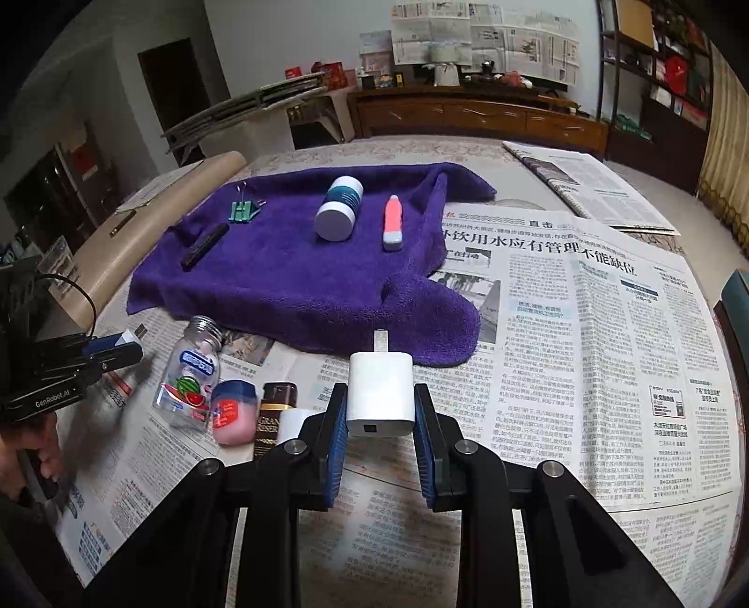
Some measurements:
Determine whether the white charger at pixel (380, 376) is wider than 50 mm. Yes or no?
no
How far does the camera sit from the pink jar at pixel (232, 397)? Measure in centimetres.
15.1 cm
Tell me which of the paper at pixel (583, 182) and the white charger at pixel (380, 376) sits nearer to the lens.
the white charger
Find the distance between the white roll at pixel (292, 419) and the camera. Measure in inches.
5.2 in
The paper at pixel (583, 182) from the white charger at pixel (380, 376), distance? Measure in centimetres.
40.7 cm
